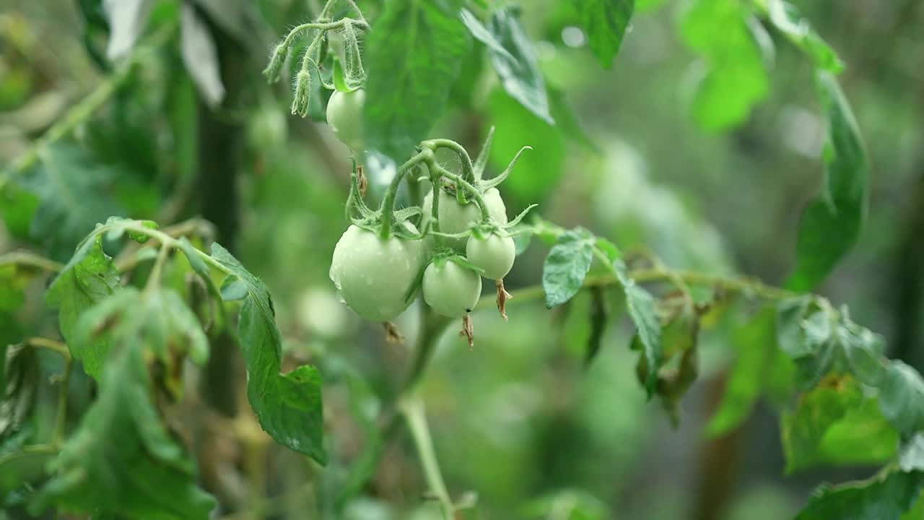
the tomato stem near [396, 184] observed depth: 47.7 centimeters
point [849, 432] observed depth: 65.2 centimeters
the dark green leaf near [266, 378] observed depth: 51.7 centimeters
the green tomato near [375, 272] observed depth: 49.4 centimeters
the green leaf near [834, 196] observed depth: 63.2 centimeters
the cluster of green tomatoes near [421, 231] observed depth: 49.8 centimeters
